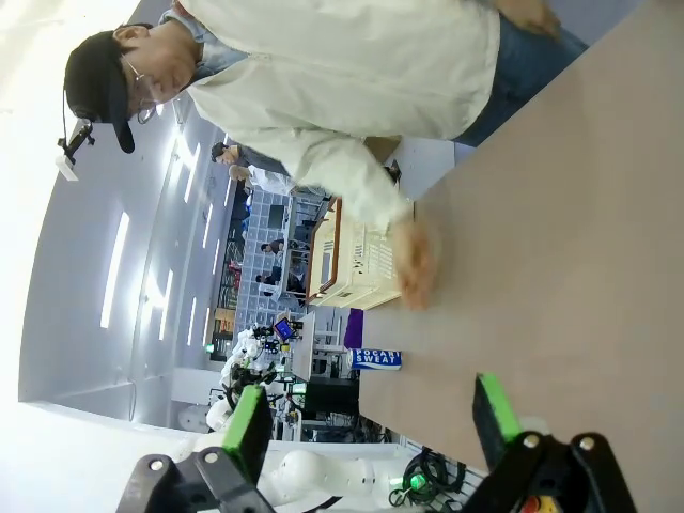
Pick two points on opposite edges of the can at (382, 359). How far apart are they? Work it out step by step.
Actual span ≈ 13.7 cm
Endpoints: (350, 358), (401, 360)
Span in the image = sqrt((401 - 350)^2 + (360 - 358)^2) = 51 px
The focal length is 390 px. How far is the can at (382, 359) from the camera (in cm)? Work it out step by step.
Distance from the camera = focal length * actual span / span in the image = 390 * 13.7 / 51 = 104.8 cm
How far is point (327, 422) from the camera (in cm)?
370.0
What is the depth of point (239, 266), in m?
5.97
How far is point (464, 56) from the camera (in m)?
0.60
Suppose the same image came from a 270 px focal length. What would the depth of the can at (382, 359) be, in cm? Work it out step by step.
Distance from the camera = focal length * actual span / span in the image = 270 * 13.7 / 51 = 72.5 cm
